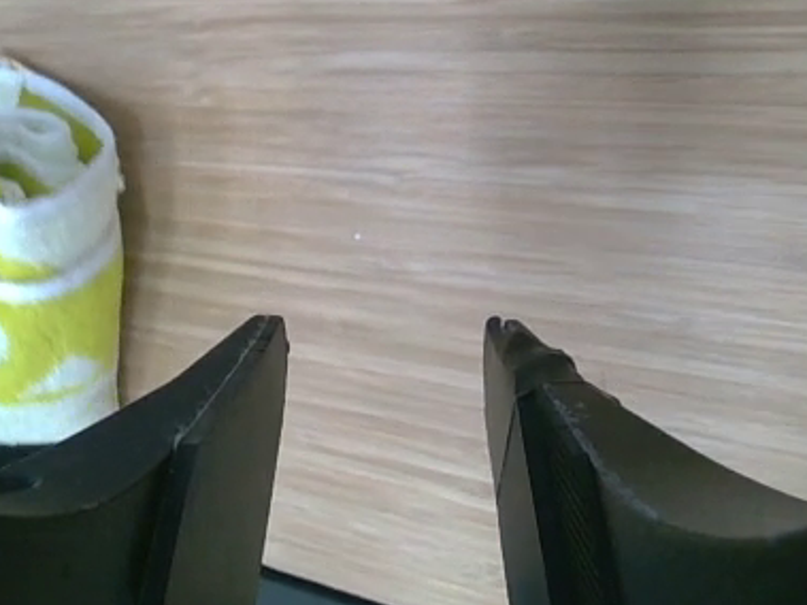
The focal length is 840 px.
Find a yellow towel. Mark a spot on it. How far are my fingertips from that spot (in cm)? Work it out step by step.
Where the fingertips would meet: pixel (381, 332), depth ≈ 14.9 cm
Yellow towel: pixel (7, 286), depth ≈ 25.6 cm
Forward = object depth - fingertip depth = 25.6 - 14.9 = 10.7 cm
Right of the fingertips ≈ -11.7 cm
Down from the fingertips ≈ -0.1 cm
Total distance = √(forward² + right² + down²) = √(10.7² + (-11.7)² + (-0.1)²) = 15.9 cm
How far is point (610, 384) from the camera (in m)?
0.23
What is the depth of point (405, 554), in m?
0.29
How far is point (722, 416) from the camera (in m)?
0.22
